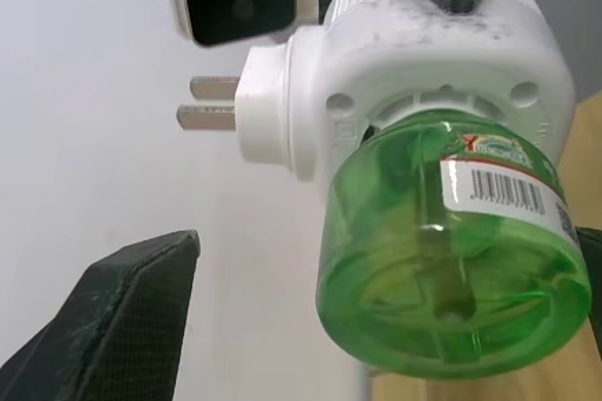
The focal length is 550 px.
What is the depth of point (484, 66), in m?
0.104
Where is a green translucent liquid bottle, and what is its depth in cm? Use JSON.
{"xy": [455, 278], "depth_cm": 8.4}
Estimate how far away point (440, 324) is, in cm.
9.0
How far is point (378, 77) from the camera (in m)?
0.106
